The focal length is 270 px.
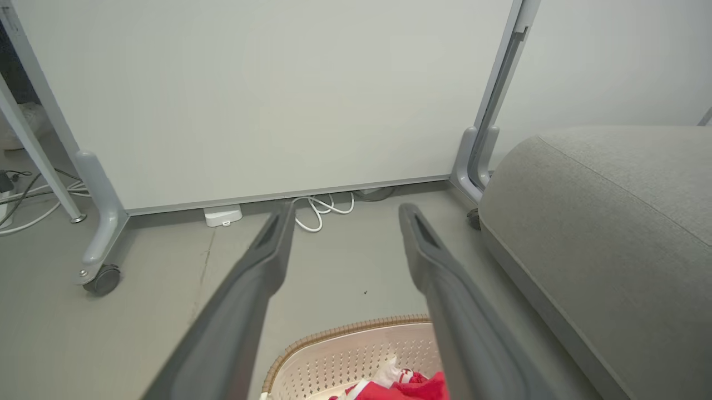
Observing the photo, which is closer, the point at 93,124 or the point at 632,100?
the point at 93,124

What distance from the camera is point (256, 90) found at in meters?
0.576

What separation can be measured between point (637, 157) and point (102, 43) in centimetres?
92.0

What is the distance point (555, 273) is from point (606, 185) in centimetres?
16.2

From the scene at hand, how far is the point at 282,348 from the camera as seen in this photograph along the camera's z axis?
49.1 cm

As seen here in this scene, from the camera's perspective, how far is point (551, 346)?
518mm

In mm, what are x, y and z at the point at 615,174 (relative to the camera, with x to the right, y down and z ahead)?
(391, -25, 395)

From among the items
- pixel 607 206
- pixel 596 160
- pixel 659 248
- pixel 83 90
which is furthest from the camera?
pixel 83 90

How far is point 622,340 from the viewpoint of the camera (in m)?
0.350

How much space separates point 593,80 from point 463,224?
23.26 inches

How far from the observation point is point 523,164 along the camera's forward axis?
0.528 m

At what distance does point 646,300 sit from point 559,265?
0.125 metres

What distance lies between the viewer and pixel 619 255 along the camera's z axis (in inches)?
14.05

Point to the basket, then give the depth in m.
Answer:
(344, 355), 0.398 m

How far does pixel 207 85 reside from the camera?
0.545m

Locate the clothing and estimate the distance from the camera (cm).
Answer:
[406, 386], 35.5 cm

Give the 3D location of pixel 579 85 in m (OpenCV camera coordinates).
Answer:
(0.672, -0.318, 0.791)

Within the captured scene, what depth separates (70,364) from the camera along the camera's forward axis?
44.1 cm

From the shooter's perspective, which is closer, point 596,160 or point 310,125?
point 596,160
